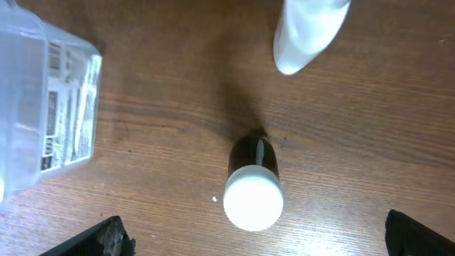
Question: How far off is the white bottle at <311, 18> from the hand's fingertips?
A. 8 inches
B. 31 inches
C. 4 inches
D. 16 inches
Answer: C

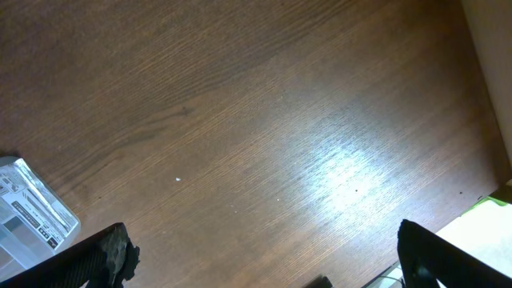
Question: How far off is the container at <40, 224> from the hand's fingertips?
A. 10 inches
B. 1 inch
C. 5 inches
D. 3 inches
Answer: A

